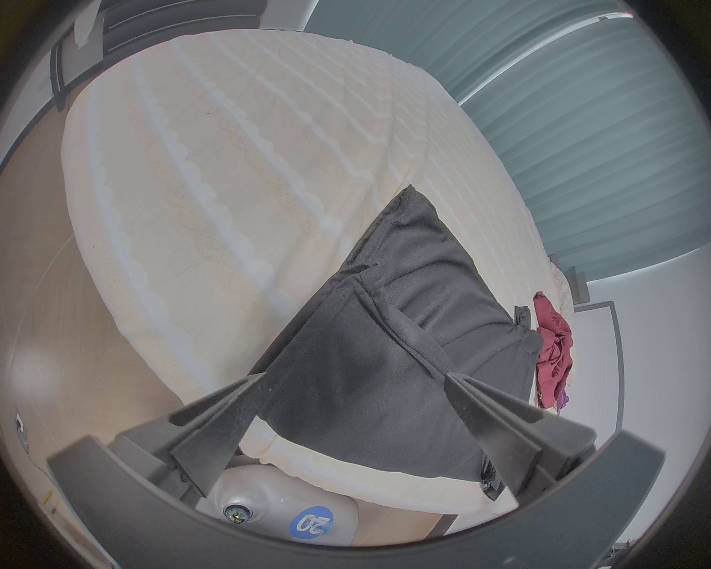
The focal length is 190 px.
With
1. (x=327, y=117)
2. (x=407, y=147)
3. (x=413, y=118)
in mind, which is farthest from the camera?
(x=413, y=118)

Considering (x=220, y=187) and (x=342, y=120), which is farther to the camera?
(x=342, y=120)

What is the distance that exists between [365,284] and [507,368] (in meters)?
0.39

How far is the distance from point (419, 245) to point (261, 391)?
203mm

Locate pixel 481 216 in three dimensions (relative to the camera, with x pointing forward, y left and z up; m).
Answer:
(0.381, -0.297, 0.158)

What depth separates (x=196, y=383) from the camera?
10.1 cm

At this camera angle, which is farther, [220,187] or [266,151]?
[266,151]

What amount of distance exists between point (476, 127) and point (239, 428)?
135.5 cm

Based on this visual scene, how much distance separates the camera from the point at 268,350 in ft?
0.40

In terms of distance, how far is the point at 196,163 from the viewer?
0.12 meters

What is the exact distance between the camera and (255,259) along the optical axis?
0.451 ft

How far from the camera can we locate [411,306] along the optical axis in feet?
0.64

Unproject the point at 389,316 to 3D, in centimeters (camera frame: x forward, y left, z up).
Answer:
(17.4, -3.2, -2.9)

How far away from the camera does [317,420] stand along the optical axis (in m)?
0.12

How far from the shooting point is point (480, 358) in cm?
25.7

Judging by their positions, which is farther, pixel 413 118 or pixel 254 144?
pixel 413 118

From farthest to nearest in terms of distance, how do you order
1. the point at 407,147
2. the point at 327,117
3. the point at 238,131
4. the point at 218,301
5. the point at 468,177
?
the point at 468,177, the point at 407,147, the point at 327,117, the point at 238,131, the point at 218,301

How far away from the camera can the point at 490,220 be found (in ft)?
1.34

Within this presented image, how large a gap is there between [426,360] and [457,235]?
0.719ft

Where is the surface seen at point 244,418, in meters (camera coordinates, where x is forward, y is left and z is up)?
(0.066, 0.048, -0.058)

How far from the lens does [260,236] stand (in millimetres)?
142

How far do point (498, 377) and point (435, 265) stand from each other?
10.63 inches

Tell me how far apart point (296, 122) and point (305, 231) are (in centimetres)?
15.4
